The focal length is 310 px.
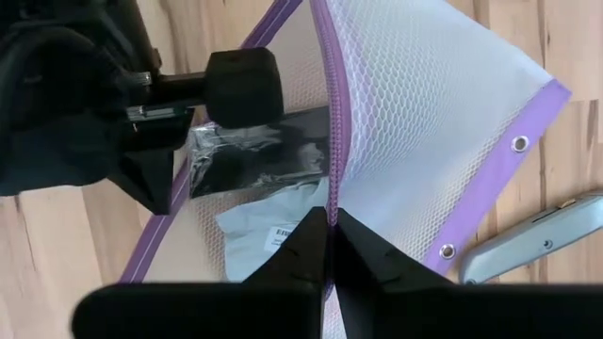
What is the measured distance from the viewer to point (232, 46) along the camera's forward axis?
9.55 inches

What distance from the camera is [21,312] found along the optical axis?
26.7cm

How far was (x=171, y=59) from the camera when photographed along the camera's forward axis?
243 mm

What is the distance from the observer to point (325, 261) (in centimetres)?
7.4

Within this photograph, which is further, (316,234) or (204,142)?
(204,142)

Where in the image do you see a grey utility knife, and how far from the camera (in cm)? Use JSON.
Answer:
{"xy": [532, 234], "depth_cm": 24.8}

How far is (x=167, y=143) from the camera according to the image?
0.581 feet

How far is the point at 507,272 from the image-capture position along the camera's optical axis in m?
0.272

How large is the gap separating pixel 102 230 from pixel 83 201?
2.9cm

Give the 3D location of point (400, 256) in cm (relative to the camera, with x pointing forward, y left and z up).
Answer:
(6.8, -2.3, -1.9)

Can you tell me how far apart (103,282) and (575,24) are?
1.489ft

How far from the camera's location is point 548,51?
24.8 centimetres

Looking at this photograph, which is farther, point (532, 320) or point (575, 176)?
point (575, 176)

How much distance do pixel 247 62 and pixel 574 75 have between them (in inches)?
10.82

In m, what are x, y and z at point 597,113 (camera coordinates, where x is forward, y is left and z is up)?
(0.256, -0.252, 0.048)

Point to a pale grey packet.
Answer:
[268,231]

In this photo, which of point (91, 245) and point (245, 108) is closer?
point (245, 108)

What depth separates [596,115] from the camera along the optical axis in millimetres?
256

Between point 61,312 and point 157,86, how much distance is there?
0.243m
